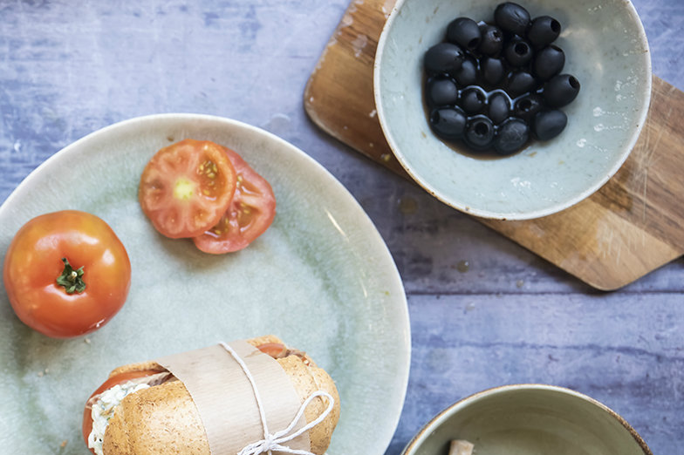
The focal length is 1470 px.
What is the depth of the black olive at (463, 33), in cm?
83.1
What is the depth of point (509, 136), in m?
0.839
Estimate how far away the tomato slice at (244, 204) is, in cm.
85.1
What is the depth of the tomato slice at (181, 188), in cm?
84.3
